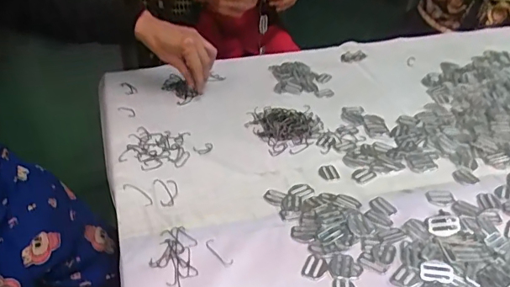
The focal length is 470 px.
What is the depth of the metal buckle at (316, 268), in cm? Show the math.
Edges: (304, 263), (327, 271)
Real size: about 2.5 cm
Size in pixels = sqrt((327 - 304)^2 + (271 - 263)^2) = 24 px
Distance = focal length * real size / size in pixels = 470 * 2.5 / 24 = 49.0 cm
